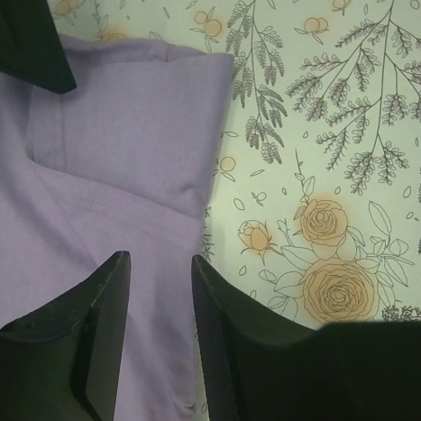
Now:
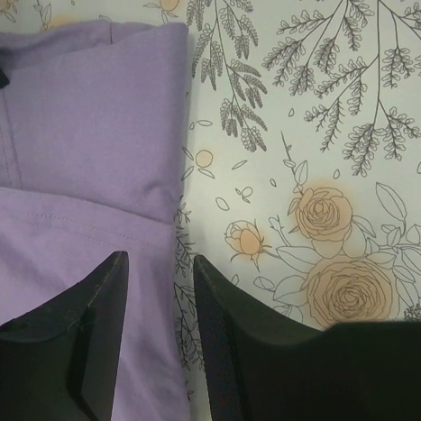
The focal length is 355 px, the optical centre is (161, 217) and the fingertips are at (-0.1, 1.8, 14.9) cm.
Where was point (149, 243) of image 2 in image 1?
[180, 235]
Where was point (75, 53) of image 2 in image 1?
[132, 64]
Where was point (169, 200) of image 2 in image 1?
[200, 200]
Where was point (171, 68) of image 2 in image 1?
[217, 91]
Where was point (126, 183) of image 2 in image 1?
[165, 182]
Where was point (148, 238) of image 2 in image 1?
[179, 230]
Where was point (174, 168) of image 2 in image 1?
[208, 174]
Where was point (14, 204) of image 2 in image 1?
[62, 186]
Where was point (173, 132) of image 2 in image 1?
[211, 145]
